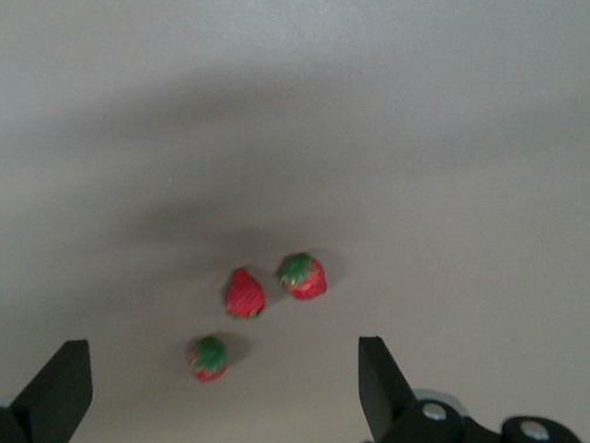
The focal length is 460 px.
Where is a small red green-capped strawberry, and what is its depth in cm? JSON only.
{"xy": [302, 275], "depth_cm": 33.5}
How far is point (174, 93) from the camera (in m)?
0.312
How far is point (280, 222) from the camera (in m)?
0.339
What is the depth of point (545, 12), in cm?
29.1
